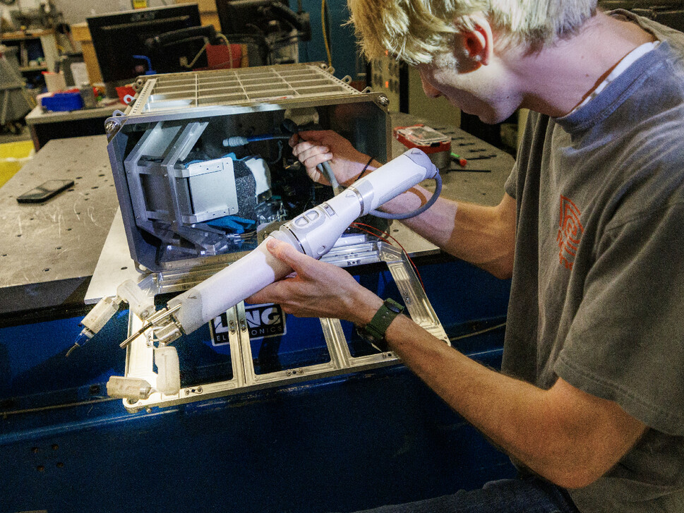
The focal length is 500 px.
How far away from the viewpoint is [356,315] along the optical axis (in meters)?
0.80

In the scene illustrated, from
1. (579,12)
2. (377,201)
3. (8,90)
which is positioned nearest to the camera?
(579,12)

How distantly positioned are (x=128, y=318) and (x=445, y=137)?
0.92m

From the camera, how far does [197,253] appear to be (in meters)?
1.00

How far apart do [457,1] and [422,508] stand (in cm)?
79

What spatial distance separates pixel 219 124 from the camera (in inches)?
41.9

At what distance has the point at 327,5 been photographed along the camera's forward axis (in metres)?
2.44

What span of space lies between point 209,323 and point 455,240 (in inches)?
20.6

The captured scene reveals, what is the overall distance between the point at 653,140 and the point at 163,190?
0.74 metres

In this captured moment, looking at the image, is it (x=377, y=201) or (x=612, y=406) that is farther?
(x=377, y=201)

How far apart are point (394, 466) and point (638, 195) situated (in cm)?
88

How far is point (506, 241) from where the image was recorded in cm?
101

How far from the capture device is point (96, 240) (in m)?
1.14

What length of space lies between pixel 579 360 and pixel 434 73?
0.41m

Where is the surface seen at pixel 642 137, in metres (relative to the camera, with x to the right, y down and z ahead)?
(0.34, -0.14, 0.57)

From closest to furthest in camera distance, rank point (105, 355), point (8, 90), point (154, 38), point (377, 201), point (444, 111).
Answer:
1. point (377, 201)
2. point (105, 355)
3. point (154, 38)
4. point (444, 111)
5. point (8, 90)

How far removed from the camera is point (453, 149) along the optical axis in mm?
1612

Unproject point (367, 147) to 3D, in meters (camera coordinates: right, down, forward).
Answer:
(0.06, -0.24, 1.09)

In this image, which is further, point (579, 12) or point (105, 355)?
point (105, 355)

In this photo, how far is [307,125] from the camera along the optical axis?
1.08 meters

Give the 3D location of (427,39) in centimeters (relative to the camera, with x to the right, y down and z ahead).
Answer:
(11, -27, 61)

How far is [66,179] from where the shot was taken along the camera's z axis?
59.2 inches

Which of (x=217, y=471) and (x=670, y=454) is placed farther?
(x=217, y=471)
